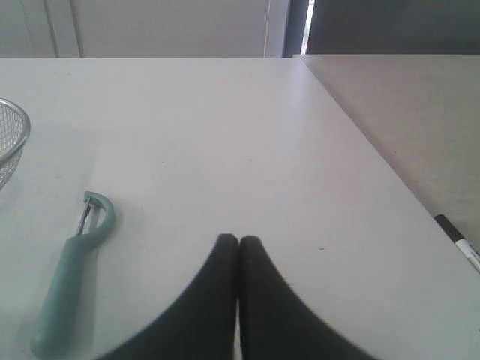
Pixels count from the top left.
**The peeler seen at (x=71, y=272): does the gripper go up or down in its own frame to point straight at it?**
Down

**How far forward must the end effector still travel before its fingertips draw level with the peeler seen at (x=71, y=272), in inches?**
5 inches

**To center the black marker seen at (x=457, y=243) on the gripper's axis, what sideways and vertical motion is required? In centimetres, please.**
Right: 19 centimetres; down: 10 centimetres

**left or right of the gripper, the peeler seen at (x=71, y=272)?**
Left

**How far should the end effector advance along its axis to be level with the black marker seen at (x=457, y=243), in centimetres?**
18 centimetres

